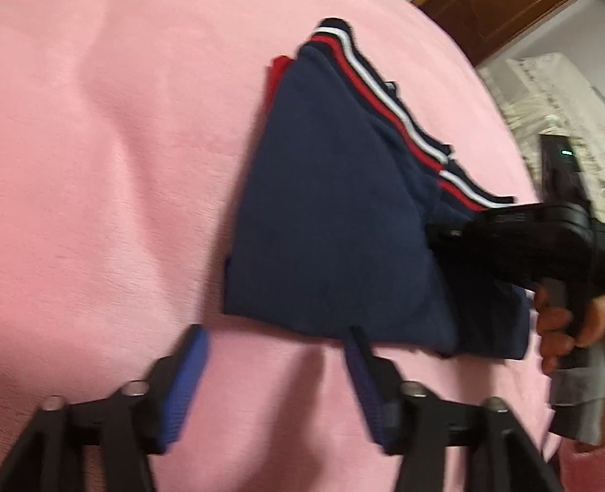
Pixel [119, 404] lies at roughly 6 cm from the camera.
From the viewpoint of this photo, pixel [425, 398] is 8 cm away.
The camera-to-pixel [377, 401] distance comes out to 8 cm.
